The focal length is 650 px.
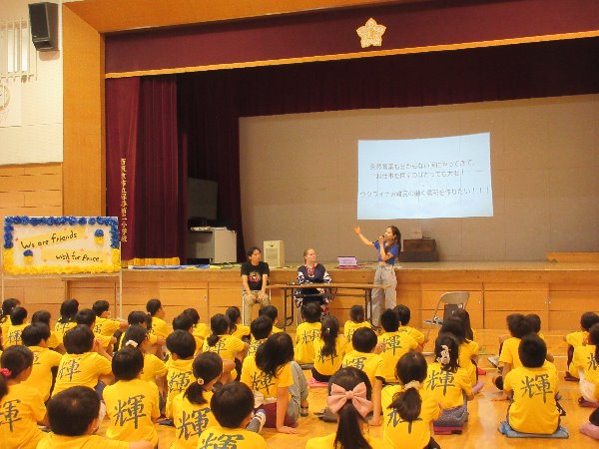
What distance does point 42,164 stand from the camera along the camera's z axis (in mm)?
9297

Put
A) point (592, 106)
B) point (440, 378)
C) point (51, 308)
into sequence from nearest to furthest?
point (440, 378)
point (51, 308)
point (592, 106)

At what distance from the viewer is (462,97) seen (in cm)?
1109

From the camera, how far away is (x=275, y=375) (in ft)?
13.3

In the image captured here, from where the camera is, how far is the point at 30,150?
934 centimetres

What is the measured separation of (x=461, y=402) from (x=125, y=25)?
7338 millimetres

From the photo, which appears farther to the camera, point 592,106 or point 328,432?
point 592,106

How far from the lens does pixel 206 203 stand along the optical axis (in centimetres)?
1180

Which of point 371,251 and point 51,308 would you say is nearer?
point 51,308

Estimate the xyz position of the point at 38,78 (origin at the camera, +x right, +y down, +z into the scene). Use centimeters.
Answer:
(-373, -209, 934)

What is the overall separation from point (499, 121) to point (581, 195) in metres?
1.84

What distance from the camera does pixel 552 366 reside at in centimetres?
398

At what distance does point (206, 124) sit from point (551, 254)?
6.41 metres

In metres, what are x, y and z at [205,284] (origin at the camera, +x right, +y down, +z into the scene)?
(-1.25, 0.80, 8.65)

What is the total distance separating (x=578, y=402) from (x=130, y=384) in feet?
11.2

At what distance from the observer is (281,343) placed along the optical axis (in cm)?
396

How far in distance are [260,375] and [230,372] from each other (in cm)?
31

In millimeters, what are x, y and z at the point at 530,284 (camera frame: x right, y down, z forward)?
(2803, 733, 7926)

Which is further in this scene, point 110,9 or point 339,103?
point 339,103

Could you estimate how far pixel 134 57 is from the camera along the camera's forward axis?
31.0 feet

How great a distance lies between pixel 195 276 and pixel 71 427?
6274 mm

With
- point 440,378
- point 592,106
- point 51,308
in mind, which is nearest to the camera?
point 440,378

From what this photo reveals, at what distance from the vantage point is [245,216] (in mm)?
12688
